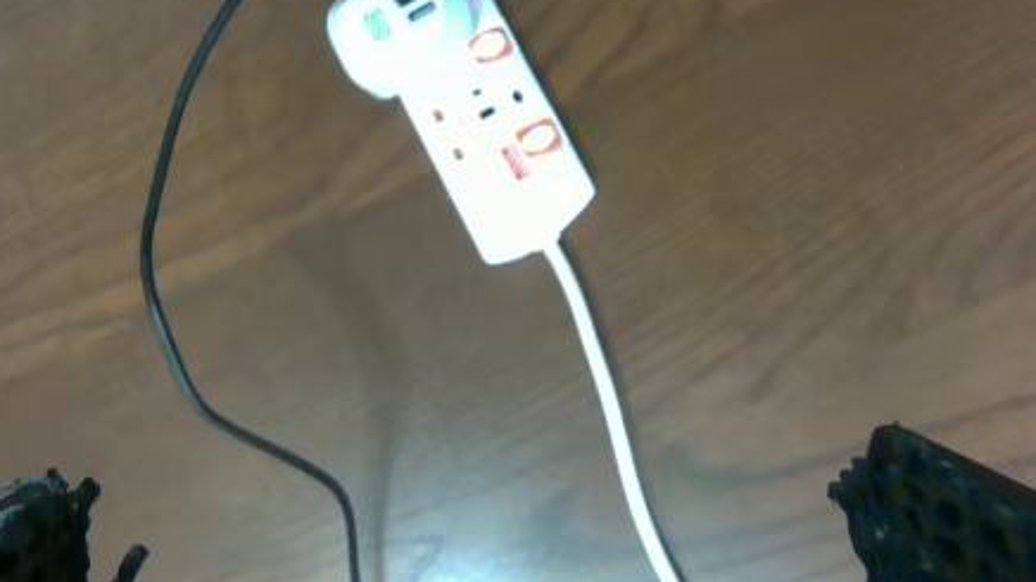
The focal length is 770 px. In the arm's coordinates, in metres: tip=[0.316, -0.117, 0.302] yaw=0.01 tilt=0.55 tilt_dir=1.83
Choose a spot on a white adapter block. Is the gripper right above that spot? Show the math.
White adapter block: pixel (450, 62)
Where the gripper would land: (531, 365)
Gap right in the picture ≈ -0.038 m
Gap up in the picture ≈ 0.151 m
Picture right, in the arm's axes = (cos(yaw), sin(yaw)) = (cos(0.01), sin(0.01)) = (1.000, 0.010)
Picture up, in the arm's axes = (-sin(yaw), cos(yaw)) = (-0.010, 1.000)
Move = gap right × picture right + gap up × picture up = -0.038 × (1.000, 0.010) + 0.151 × (-0.010, 1.000) = (-0.040, 0.151) m
Target = tip + move = (0.316, -0.117) + (-0.040, 0.151) = (0.276, 0.034) m
Distance to move = √((-0.040)² + 0.151²) = 0.156 m
Lined up (within 0.02 m)? 0.156 ≥ 0.02, so no
